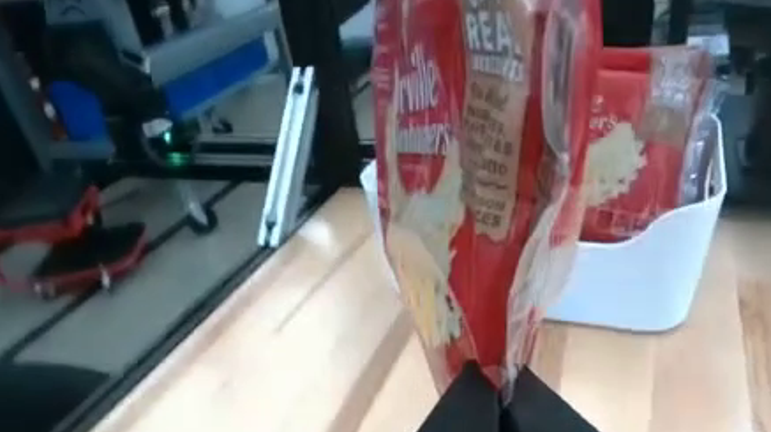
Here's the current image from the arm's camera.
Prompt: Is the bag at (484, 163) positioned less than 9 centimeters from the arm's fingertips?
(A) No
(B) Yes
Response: (B) Yes

